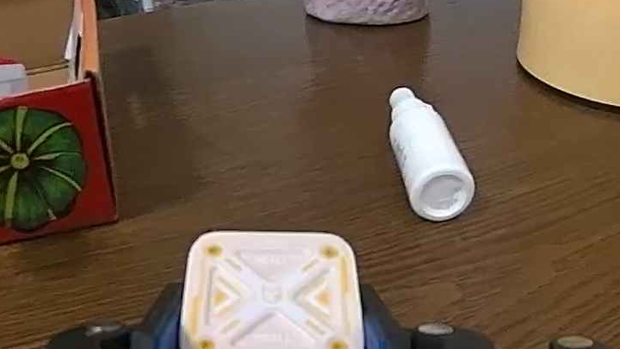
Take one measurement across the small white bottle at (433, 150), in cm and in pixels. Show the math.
True span ≈ 2.9 cm
Edges: (396, 163), (455, 143)
Span in pixels = √((455 − 396)² + (163 − 143)²) = 62 px
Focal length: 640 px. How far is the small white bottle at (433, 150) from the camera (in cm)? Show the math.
Depth = focal length × true span / span in pixels = 640 × 2.9 / 62 = 29.9 cm
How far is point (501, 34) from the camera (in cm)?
48.9
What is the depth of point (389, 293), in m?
0.237
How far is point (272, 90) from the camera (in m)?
0.409
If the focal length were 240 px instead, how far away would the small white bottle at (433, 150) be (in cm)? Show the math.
Depth = focal length × true span / span in pixels = 240 × 2.9 / 62 = 11.2 cm
